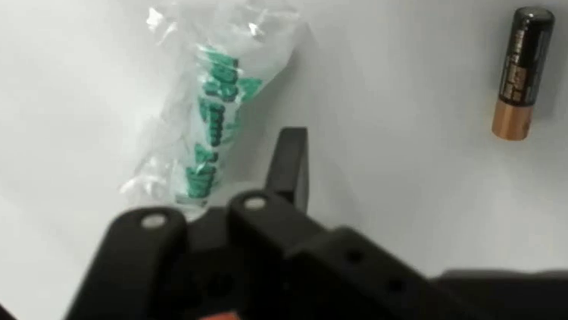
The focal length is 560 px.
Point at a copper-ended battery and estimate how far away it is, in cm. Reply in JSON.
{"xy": [532, 23], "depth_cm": 18.9}
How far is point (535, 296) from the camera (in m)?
0.09
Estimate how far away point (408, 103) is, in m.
0.21
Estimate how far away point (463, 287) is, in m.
0.09
